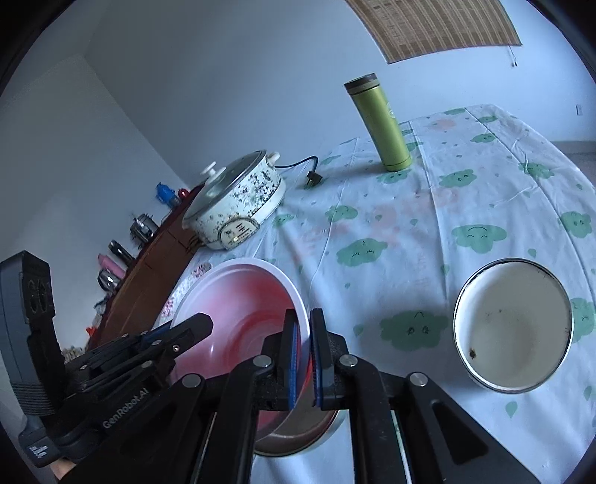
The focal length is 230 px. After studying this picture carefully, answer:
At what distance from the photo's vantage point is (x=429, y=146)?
0.378 m

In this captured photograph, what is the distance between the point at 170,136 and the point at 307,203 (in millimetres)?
2482

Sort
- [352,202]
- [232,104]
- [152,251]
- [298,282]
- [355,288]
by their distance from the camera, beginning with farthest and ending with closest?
[152,251]
[232,104]
[352,202]
[298,282]
[355,288]

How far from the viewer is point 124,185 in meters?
1.889

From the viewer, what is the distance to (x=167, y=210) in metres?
2.361

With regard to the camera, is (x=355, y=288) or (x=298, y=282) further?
(x=298, y=282)

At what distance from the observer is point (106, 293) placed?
1.568 m

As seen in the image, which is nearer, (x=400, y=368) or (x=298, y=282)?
(x=400, y=368)

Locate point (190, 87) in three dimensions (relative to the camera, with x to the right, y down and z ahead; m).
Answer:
(-1.017, -1.571, 1.512)

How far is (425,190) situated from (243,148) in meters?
2.040

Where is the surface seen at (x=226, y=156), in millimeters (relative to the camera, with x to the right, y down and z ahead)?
(-747, -1012, 2086)

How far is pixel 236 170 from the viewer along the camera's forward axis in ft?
1.605

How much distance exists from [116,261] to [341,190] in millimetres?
2301

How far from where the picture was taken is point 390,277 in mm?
246

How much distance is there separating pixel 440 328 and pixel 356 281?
0.120 meters

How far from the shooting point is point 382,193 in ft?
1.181

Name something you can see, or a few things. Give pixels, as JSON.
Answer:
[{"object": "brown-rimmed dish", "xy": [298, 435]}, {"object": "white metal-rimmed bowl", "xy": [514, 324]}]

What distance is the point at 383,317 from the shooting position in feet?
0.720
